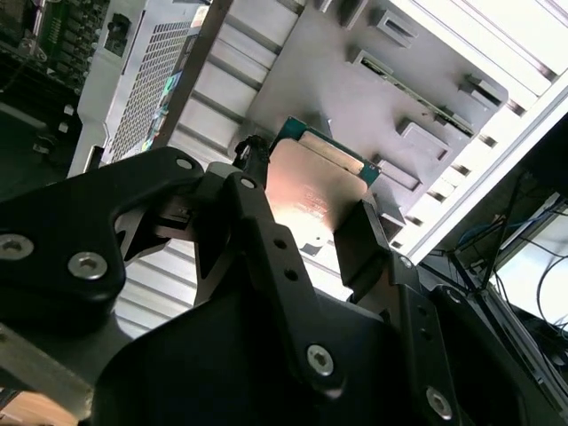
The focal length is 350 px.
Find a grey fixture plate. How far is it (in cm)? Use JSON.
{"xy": [318, 75], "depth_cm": 34.3}
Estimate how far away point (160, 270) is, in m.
0.475
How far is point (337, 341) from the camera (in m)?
0.071
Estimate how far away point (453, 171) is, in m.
0.396
